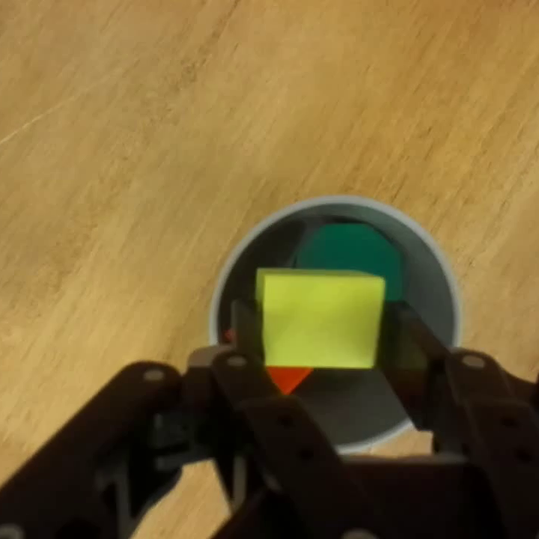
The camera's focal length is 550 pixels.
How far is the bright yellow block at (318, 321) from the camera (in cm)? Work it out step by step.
True size ≈ 2.9 cm
Edges: (318, 367), (320, 270)
Size in the image = √((320 − 318)² + (367 − 270)²) = 97 px
Depth = focal length × true size ÷ size in the image = 550 × 2.9 ÷ 97 = 16.4 cm
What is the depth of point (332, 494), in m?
0.08
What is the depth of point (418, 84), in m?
0.24
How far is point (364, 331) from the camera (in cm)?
16.2
